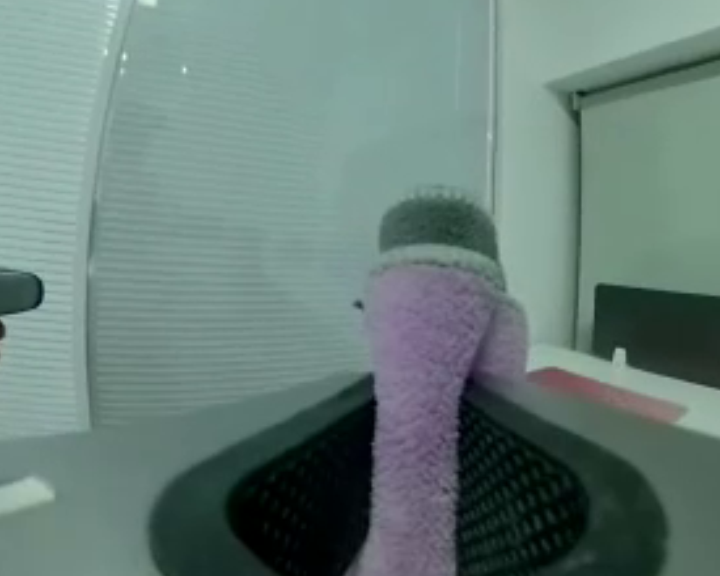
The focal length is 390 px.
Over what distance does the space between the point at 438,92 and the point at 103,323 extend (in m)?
1.22

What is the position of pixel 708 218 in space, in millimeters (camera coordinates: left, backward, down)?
(-1123, -985, -164)

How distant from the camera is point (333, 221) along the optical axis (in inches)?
45.50

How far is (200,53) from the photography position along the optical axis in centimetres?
92.7

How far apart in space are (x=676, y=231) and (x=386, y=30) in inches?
48.31

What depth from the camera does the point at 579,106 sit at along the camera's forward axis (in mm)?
1407

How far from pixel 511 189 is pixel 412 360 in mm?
1428

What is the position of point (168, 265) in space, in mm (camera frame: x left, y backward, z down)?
(492, -1004, -42)

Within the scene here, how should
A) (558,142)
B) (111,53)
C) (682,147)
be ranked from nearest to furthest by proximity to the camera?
(111,53)
(682,147)
(558,142)

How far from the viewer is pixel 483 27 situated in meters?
1.25

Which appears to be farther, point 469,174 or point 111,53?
point 469,174

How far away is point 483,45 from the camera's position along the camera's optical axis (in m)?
1.26

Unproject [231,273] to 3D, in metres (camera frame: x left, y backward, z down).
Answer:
(0.344, -1.071, -0.031)

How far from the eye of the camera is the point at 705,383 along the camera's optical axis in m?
0.89

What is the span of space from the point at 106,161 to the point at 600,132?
171.0 centimetres

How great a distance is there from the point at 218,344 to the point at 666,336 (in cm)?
127.1

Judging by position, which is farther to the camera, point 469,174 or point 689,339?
point 469,174

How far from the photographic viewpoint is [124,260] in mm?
960

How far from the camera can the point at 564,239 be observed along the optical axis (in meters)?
1.51

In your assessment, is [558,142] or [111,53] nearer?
[111,53]

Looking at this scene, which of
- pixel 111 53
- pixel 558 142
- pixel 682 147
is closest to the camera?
pixel 111 53

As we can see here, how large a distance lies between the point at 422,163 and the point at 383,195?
181 millimetres

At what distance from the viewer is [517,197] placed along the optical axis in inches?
54.21
